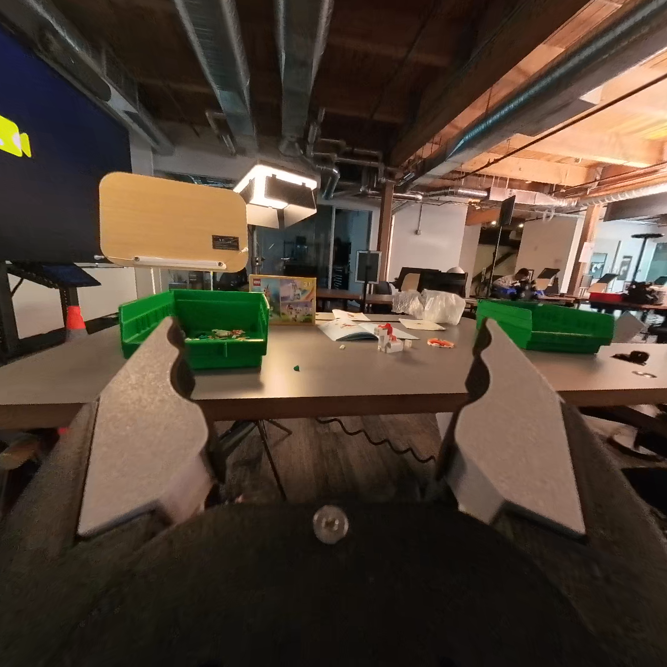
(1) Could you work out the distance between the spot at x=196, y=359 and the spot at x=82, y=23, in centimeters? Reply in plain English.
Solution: A string stretched from the spot at x=196, y=359 to the spot at x=82, y=23 would measure 438 cm.
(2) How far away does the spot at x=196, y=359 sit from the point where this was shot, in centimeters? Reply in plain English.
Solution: From the lens, the spot at x=196, y=359 is about 44 cm away.
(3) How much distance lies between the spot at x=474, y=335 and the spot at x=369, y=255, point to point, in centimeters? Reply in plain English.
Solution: The spot at x=474, y=335 and the spot at x=369, y=255 are 194 cm apart.
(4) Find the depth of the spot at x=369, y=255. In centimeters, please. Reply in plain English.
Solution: Measured from the camera, the spot at x=369, y=255 is 267 cm away.
